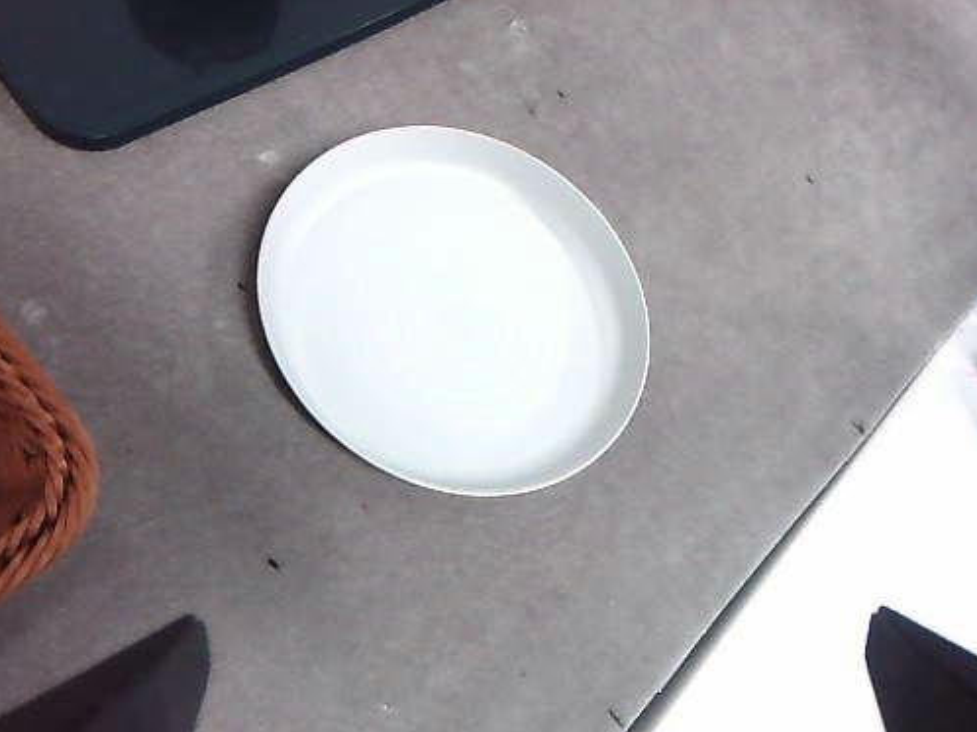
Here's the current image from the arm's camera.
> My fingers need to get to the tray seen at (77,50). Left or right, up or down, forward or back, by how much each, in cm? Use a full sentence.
In the tool frame, the tray is offset from the fingertips by 20.4 cm to the left, 8.6 cm up and 32.0 cm forward.
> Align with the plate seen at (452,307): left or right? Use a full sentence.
Horizontally, the plate is offset from the gripper to the left.
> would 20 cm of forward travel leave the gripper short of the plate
Yes
